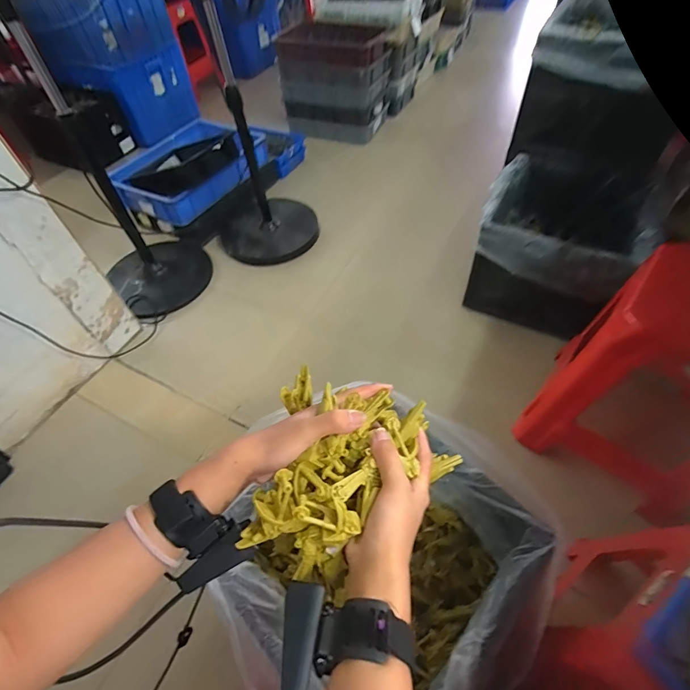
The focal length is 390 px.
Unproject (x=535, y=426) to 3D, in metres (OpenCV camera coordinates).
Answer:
(0.483, 0.208, 0.998)

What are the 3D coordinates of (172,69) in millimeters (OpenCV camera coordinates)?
(-911, -1452, 2074)

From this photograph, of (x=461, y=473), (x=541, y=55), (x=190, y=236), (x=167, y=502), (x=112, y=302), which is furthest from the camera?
(x=190, y=236)

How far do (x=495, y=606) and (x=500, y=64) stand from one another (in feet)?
8.608

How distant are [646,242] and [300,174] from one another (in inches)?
58.24

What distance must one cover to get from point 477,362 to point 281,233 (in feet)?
3.060

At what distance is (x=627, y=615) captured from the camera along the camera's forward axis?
510 mm

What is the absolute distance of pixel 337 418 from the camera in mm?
340

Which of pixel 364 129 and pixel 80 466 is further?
pixel 364 129

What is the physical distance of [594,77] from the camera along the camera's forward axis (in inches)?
42.35

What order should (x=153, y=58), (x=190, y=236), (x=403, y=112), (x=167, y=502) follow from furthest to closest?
1. (x=403, y=112)
2. (x=153, y=58)
3. (x=190, y=236)
4. (x=167, y=502)

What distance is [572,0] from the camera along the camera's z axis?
49.60 inches

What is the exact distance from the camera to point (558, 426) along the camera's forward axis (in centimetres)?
96.5

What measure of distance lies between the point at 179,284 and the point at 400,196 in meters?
1.073

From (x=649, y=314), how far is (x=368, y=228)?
3.993 feet

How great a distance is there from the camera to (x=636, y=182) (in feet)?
4.078

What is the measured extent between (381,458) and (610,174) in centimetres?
139.0

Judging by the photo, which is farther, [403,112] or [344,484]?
[403,112]

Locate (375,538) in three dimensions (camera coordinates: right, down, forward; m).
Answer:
(0.025, 0.155, 0.315)

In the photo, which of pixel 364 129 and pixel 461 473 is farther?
pixel 364 129

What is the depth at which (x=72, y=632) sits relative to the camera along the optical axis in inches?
11.12

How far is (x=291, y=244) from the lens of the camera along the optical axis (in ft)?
5.241

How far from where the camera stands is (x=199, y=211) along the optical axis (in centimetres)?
166.7
